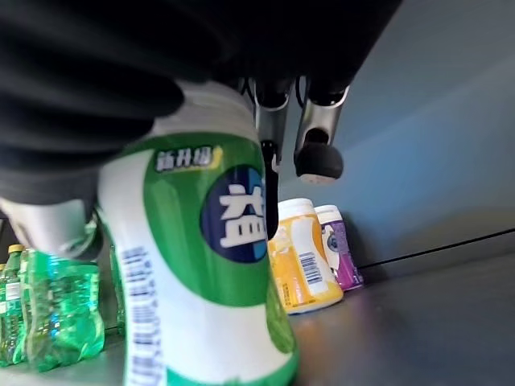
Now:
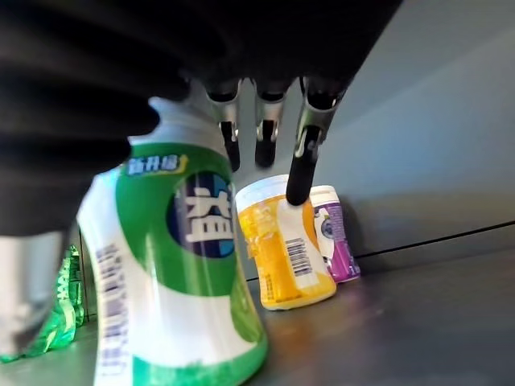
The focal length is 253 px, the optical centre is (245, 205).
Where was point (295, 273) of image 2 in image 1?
[308, 282]
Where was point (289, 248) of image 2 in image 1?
[302, 261]
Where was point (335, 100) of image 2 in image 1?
on the gripper
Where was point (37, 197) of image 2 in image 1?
on the gripper
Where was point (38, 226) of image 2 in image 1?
on the gripper
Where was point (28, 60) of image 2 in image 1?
on the gripper
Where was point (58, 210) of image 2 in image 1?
on the gripper
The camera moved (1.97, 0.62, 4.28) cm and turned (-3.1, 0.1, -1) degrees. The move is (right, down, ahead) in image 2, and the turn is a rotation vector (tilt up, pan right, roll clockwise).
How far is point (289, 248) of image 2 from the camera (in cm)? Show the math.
Same point in image 1: (302, 261)
Lens distortion: small
Corrected for the turn = (302, 261) rotated by (3.1, -0.1, 1) degrees = (300, 248)
Parallax in x = 300 − 289 = 11 px
Pixels from centre = 300 − 245 = 55 px
Depth = (focal length × move right − pixels from centre × move ahead) ÷ parallax = (253 × 1.97 − 55 × 4.28) ÷ 11 = (498.41 − 235.4) ÷ 11 = 263.01 ÷ 11 = 23.9 cm
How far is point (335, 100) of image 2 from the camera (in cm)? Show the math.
Same point in image 1: it moves with the camera, so can't triangulate
Estimated depth ≈ 11.1 cm
